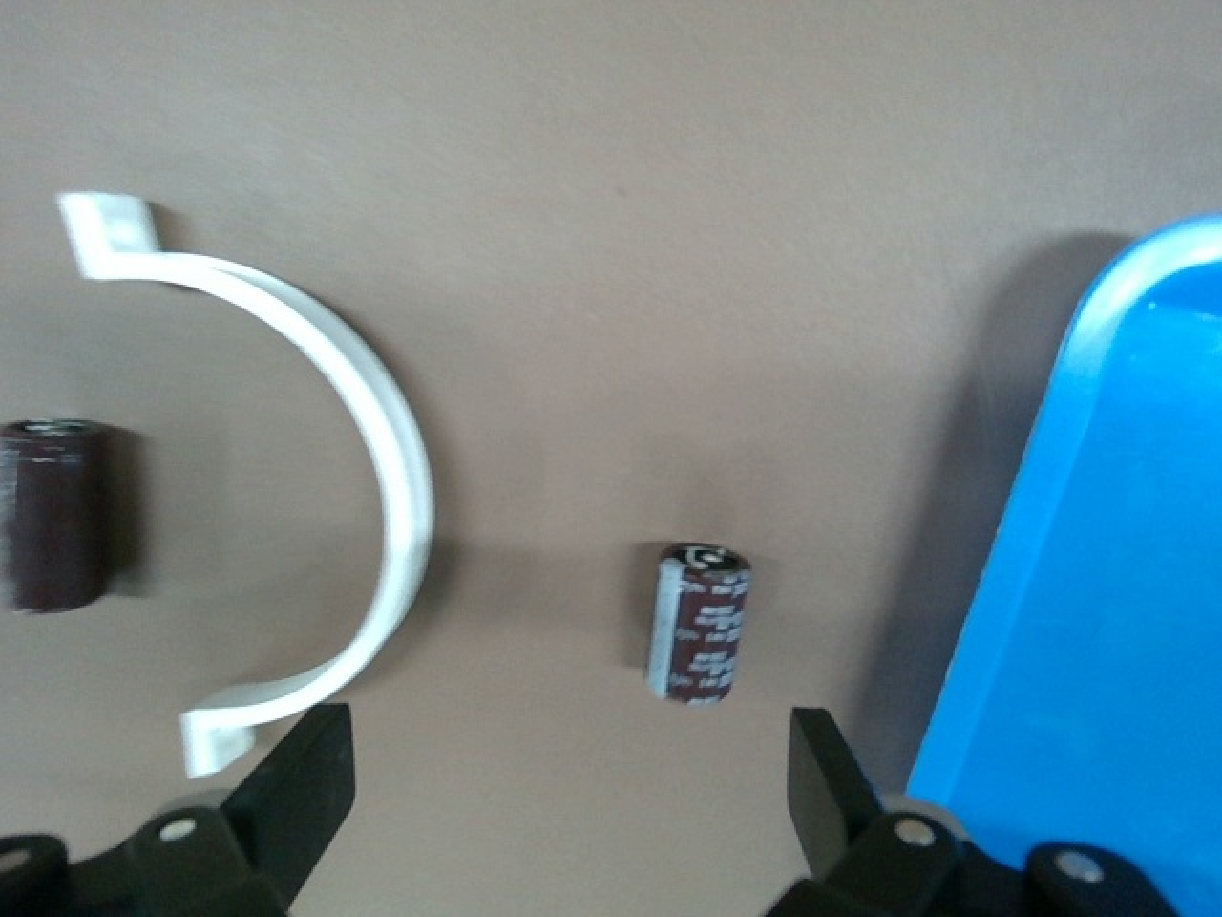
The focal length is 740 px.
**Suppose the electrolytic capacitor at (701,577) and the white curved clip switched positions. On which side of the white curved clip would the electrolytic capacitor at (701,577) then be, left or right?**
left

**If this photo were mirrored left-to-right, would the electrolytic capacitor at (701,577) appear on the right or left of the white curved clip?**
left

**If y grows downward from the top of the photo, does the white curved clip have a smaller y than the electrolytic capacitor at (701,577)?**
yes

**Hit the dark brown capacitor at (52,459) from its left side, as seen in the image: would it move toward the picture's middle?**
yes

**Sliding a ruler held flat across the picture from its bottom edge upward, which of the white curved clip or the electrolytic capacitor at (701,577) does the ruler reach first?**
the electrolytic capacitor

